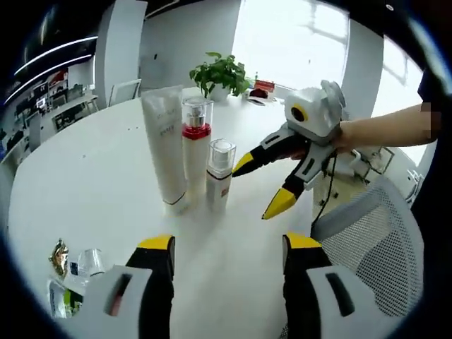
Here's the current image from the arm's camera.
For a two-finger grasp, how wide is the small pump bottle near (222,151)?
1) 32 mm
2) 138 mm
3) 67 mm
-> 1
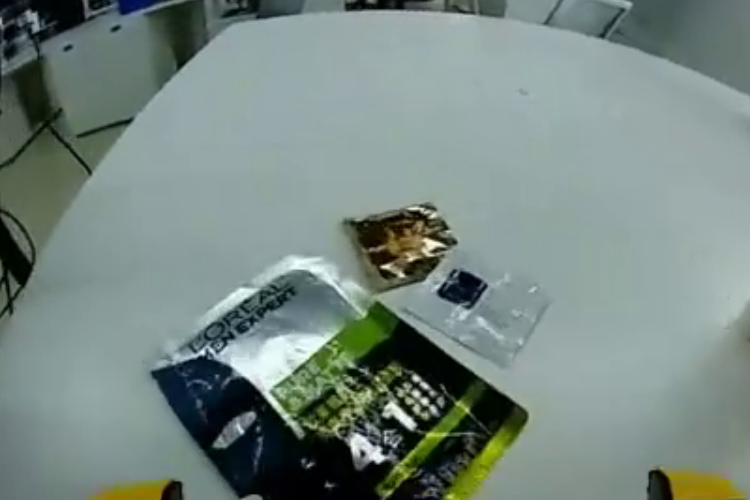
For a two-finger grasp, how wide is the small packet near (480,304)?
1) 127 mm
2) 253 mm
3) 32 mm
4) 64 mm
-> 4
